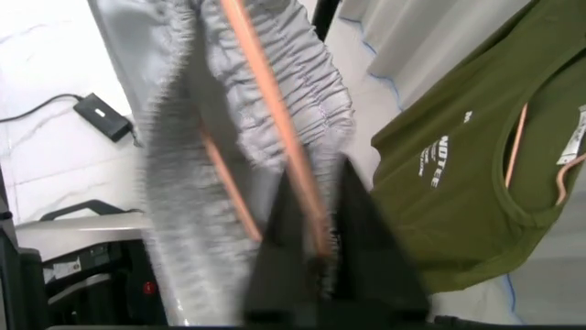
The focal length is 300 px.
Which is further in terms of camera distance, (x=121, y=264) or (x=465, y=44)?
(x=465, y=44)

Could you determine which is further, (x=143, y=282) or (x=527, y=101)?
(x=143, y=282)

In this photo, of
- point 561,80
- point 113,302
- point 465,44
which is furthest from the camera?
point 465,44

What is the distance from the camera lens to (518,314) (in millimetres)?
1180

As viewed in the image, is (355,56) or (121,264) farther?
(355,56)

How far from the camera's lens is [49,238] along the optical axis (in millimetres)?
780

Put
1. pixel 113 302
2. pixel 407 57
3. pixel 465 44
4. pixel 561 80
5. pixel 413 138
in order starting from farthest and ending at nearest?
pixel 407 57 > pixel 465 44 > pixel 113 302 > pixel 413 138 > pixel 561 80

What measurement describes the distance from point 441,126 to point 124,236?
0.832 m

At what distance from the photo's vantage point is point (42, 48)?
1194 millimetres

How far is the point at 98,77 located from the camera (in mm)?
1211

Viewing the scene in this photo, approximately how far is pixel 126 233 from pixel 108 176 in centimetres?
38.1

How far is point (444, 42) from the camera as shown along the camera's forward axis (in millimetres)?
1171

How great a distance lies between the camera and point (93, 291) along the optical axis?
0.788 meters

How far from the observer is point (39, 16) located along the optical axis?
124.0cm

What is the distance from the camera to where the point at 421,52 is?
130.0 centimetres

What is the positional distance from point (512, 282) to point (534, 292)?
0.087 m

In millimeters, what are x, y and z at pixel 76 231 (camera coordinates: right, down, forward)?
(-582, 181, 793)

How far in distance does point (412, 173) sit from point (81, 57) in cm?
137.2

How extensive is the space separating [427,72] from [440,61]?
88 mm

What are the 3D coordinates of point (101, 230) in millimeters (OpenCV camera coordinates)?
(-521, 181, 805)

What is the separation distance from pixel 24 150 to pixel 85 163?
0.209 meters

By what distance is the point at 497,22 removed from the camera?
94.5cm

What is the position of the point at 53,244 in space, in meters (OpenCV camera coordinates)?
(-0.636, 0.213, 0.782)
